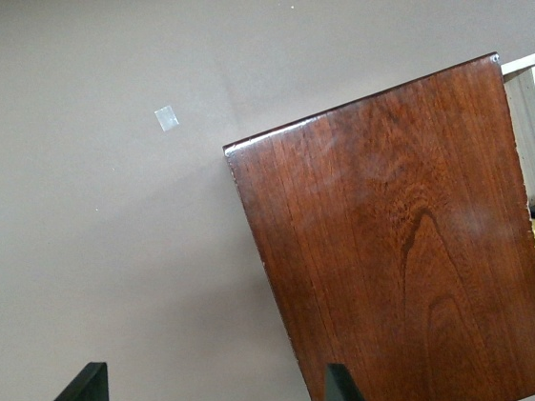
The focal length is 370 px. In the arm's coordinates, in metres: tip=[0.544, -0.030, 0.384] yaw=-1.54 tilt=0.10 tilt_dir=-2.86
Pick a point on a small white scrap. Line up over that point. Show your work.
Small white scrap: pixel (166, 116)
Spot straight below the gripper: (226, 225)
Offset right in the image ~ -0.079 m
Offset up in the image ~ 0.158 m
Image right, in the arm's axes = (cos(yaw), sin(yaw)) = (cos(-1.54), sin(-1.54)) = (0.031, -1.000)
Image up, in the arm's axes = (-sin(yaw), cos(yaw)) = (1.000, 0.031)
Move = offset right * image right + offset up * image up = -0.079 * (0.031, -1.000) + 0.158 * (1.000, 0.031) = (0.156, 0.084) m
Target = tip + move = (0.544, -0.030) + (0.156, 0.084) = (0.700, 0.054) m
Distance to move = sqrt(0.156**2 + 0.084**2) = 0.177 m
Lined up before moving (within 0.02 m)? 0.177 >= 0.02, so no
